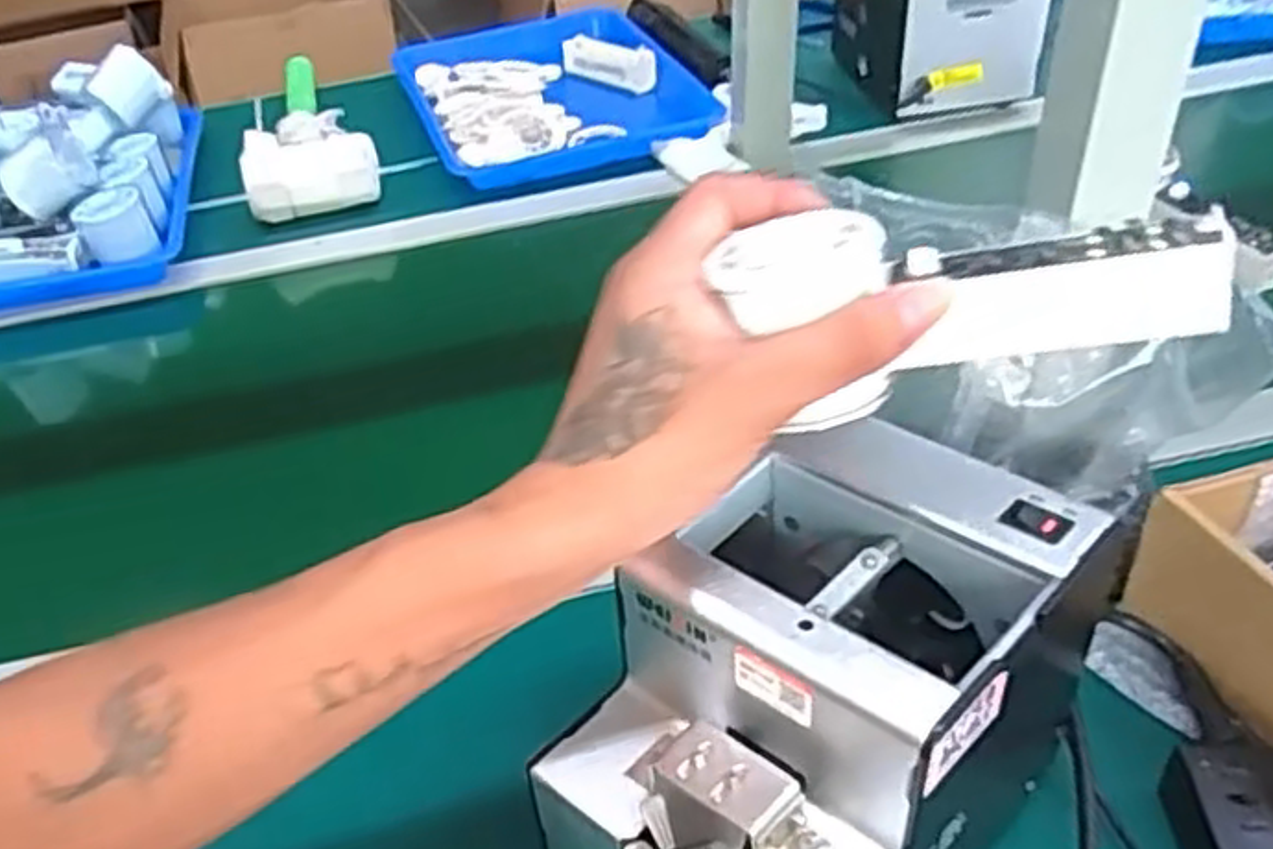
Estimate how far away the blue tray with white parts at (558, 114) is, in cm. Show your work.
Edge pixels: (423, 129), (701, 78)
Physical size ≈ 27.5 cm
Size in the image = √((701 − 423)² + (129 − 78)²) = 283 px
Focal length ≈ 1120 px
Distance from the camera = focal length × physical size / size in the image = 1120 × 27.5 / 283 = 108.8 cm
